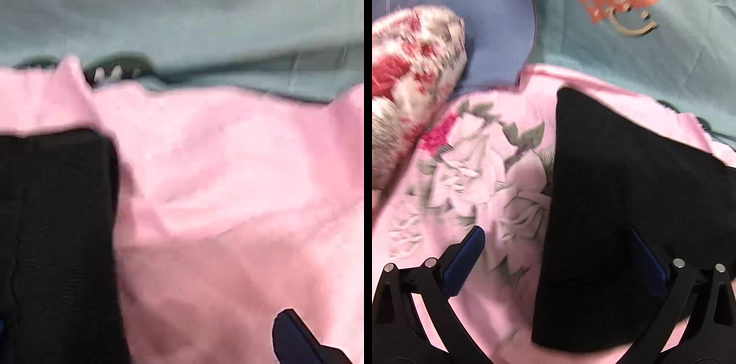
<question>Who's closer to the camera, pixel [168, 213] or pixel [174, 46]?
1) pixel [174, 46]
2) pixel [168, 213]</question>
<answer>2</answer>
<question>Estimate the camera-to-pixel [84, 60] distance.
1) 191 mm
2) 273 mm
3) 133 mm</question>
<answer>2</answer>
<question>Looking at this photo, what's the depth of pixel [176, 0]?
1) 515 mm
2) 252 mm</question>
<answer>2</answer>
